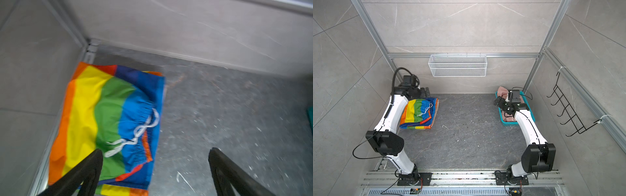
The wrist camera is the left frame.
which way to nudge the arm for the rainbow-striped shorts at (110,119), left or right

Left

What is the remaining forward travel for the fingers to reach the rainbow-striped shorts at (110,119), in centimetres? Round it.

14 centimetres

